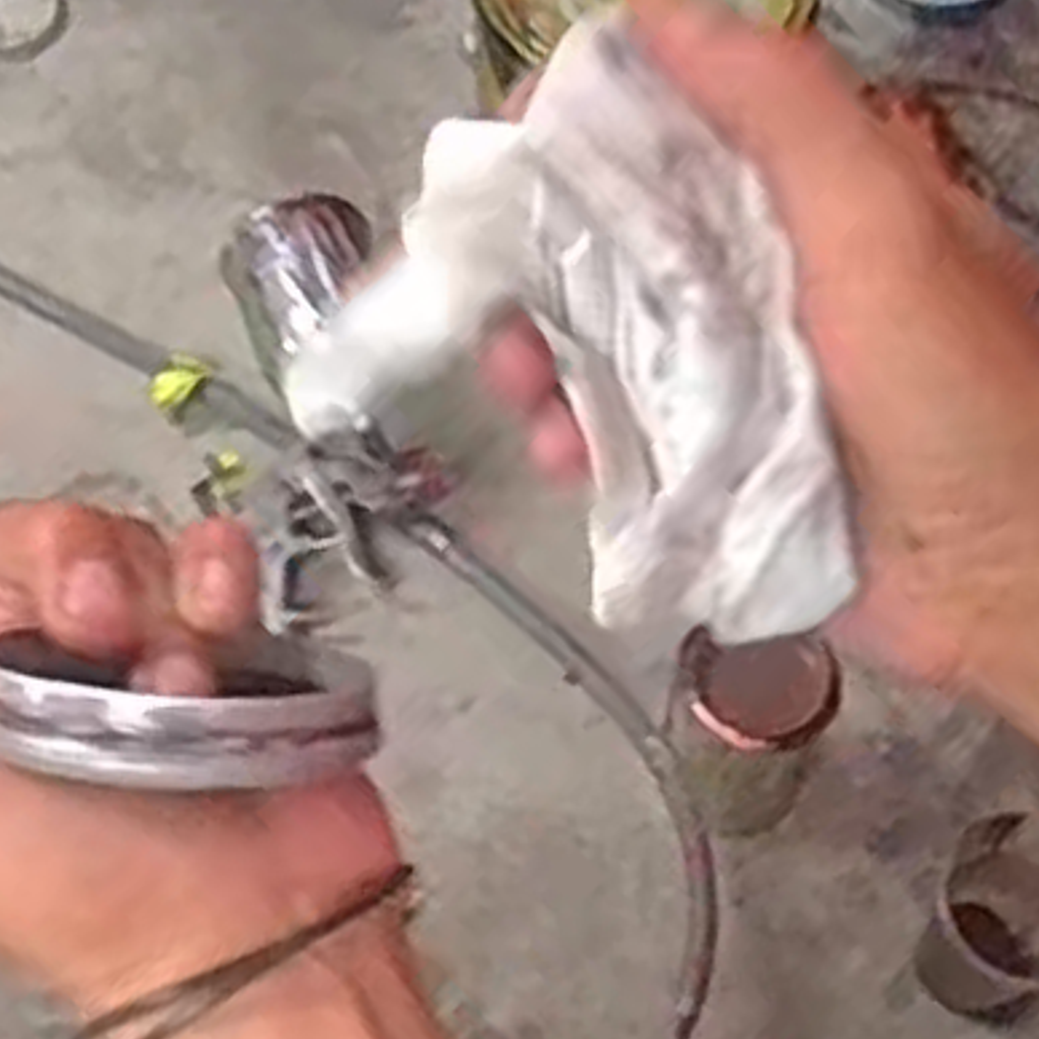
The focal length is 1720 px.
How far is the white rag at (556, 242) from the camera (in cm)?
32.6
